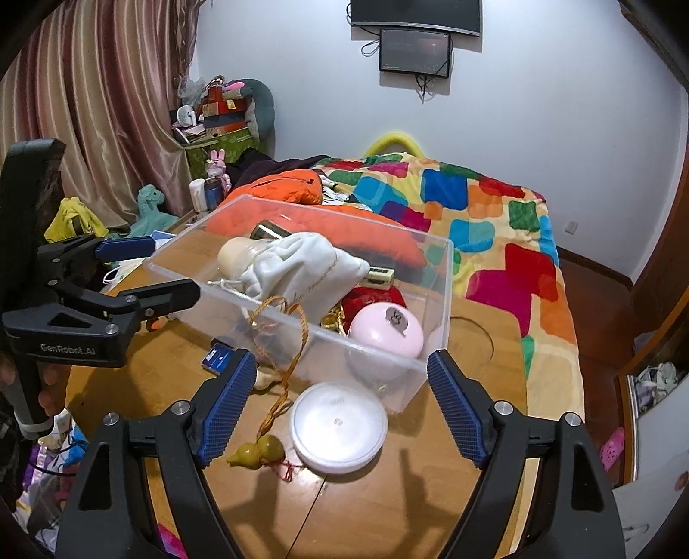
Q1. dist the surface at <224, 179> to the surface at <388, 450>? Tell me briefly.
A1. Approximately 1.206 m.

Q2. The surface at <224, 179> is how far from the camera? Tell me briefly.
A2. About 1.053 m.

Q3. Could you figure out which of the surface at <299, 443> and the surface at <339, 187> is farther away? Tell me briefly.
A3. Farther: the surface at <339, 187>

Q4. closer one? the surface at <566, 269> / the surface at <388, 450>
Answer in a sentence.
A4. The surface at <388, 450> is nearer.

Q5. What is the depth value of the surface at <406, 175>? Tell me briefly.
A5. 0.774 m or so.

Q6. Tell me the distance from the camera to the surface at <164, 144>. Tell me briefly.
A6. About 1.373 m.

Q7. Kindly provide the distance between the surface at <406, 175> and the surface at <339, 187>. Tell me briefly.
A7. About 0.256 m apart.

Q8. Between the surface at <164, 144> and the surface at <566, 269>, how far is it? Tell me briefly.
A8. 2.939 m

